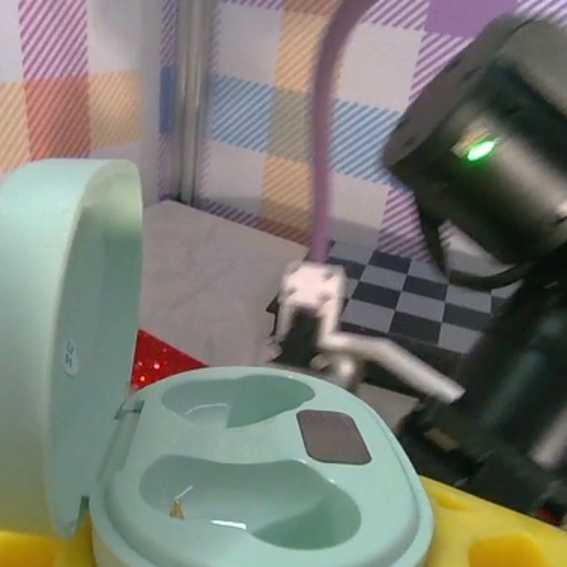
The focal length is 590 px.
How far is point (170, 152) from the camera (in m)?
0.82
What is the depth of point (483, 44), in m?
0.20
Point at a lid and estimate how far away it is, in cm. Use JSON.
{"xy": [51, 288], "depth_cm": 5.4}
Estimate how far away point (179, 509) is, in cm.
6.9
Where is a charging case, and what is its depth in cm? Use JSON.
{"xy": [256, 507], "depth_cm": 7.1}
